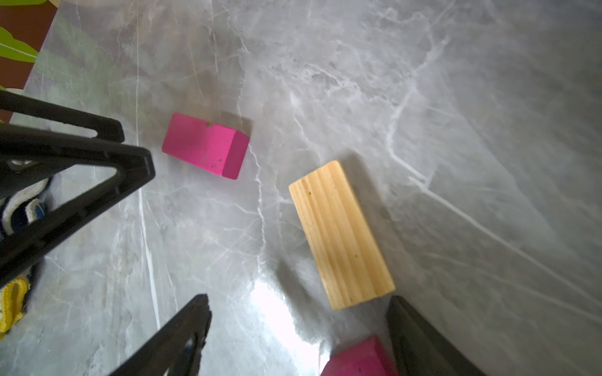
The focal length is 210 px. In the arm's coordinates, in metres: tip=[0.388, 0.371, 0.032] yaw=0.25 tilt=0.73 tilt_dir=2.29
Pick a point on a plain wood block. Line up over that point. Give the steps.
Plain wood block: at (342, 235)
Spot straight below the gripper: (314, 295)
Error right in the picture ~ 0.018 m
Error up in the picture ~ 0.030 m
Picture right, in the arm's axes = (cos(yaw), sin(yaw)) = (cos(0.25), sin(0.25)) = (0.969, 0.247)
Picture up, in the arm's axes = (-sin(yaw), cos(yaw)) = (-0.247, 0.969)
Move = error right * picture right + error up * picture up = 0.018 * (0.969, 0.247) + 0.030 * (-0.247, 0.969) = (0.010, 0.034) m
New position = tip + move = (0.388, 0.371) + (0.010, 0.034) = (0.398, 0.405) m
Distance to move = sqrt(0.010**2 + 0.034**2) = 0.035 m
Lined up before the move (within 0.02 m)? 0.035 >= 0.02, so no
